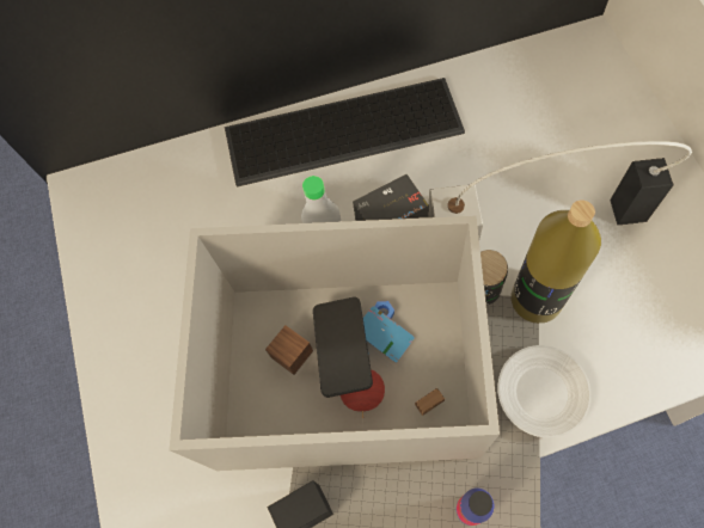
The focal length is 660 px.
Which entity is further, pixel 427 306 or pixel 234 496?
pixel 427 306

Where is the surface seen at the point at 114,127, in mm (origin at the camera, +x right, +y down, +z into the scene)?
(-419, -242, 1192)

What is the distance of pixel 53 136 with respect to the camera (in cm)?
116.9

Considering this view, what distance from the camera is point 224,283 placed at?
1.06m

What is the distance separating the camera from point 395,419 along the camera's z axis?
101.9 cm

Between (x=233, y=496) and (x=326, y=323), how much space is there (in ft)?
0.95

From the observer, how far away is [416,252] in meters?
0.99

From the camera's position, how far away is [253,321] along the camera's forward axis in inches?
43.38

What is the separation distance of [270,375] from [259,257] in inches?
7.86

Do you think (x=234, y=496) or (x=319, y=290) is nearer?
(x=234, y=496)

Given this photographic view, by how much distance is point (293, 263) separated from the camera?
1020 mm

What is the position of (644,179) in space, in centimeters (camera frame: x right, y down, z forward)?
(46.5, -13.4, 101.2)

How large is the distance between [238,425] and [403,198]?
0.43m

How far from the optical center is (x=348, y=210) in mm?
1177

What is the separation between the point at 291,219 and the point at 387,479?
47.5 centimetres

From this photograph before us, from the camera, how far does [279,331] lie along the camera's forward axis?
1.09 m

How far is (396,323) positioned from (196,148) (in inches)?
20.08

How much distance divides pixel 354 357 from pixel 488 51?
700 mm

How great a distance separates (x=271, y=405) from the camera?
3.424 feet

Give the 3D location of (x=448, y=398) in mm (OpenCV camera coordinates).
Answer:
(152, 211, 1026)
